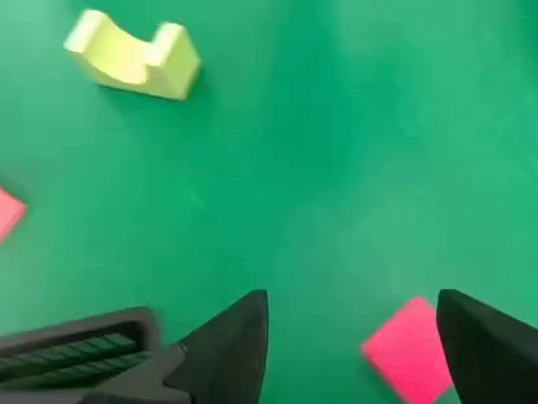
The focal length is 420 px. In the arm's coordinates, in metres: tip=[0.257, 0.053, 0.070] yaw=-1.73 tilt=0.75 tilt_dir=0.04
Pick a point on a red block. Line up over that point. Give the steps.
Red block: at (409, 354)
Going straight down, the gripper lands at: (369, 339)
Error right in the image ~ 0.015 m
Error up in the image ~ -0.009 m
Image right, in the arm's axes = (cos(yaw), sin(yaw)) = (cos(-1.73), sin(-1.73)) = (-0.159, -0.987)
Image up, in the arm's axes = (-sin(yaw), cos(yaw)) = (0.987, -0.159)
Move = error right * image right + error up * image up = 0.015 * (-0.159, -0.987) + (-0.009) * (0.987, -0.159) = (-0.011, -0.013) m
New position = tip + move = (0.257, 0.053) + (-0.011, -0.013) = (0.246, 0.040) m
Length of the move = sqrt((-0.011)**2 + (-0.013)**2) = 0.017 m
Lined up before the move (within 0.02 m)? 0.017 < 0.02, so yes
